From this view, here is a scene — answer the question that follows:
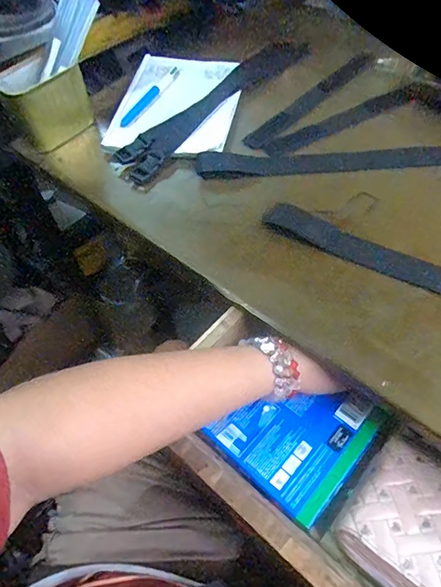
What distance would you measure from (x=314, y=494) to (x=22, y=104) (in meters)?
0.487

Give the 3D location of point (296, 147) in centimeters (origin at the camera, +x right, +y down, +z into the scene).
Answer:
(8.8, -16.8, 48.5)

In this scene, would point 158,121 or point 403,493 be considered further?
point 158,121

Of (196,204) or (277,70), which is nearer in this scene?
(196,204)

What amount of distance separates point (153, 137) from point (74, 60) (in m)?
0.116

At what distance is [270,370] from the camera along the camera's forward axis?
1.117 ft

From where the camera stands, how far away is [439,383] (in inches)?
13.34

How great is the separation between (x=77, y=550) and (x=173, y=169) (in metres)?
0.389

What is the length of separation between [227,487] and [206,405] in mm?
66

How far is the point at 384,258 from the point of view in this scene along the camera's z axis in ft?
1.315

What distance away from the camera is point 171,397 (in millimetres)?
284

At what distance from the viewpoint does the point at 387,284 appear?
0.387 metres

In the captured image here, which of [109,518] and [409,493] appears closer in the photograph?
[409,493]

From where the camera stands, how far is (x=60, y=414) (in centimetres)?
24.3

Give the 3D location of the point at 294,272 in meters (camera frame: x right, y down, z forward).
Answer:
(0.070, -0.020, 0.399)

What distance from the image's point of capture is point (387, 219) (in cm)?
42.4

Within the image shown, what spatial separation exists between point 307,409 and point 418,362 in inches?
4.24

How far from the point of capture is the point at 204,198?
45.1 centimetres

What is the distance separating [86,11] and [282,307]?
1.221ft

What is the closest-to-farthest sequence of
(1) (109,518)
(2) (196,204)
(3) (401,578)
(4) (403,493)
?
1. (3) (401,578)
2. (4) (403,493)
3. (1) (109,518)
4. (2) (196,204)

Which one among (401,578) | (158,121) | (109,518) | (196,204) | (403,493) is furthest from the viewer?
(158,121)

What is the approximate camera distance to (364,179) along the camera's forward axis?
0.460m

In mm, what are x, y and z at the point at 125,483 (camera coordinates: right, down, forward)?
(-91, 182, 402)
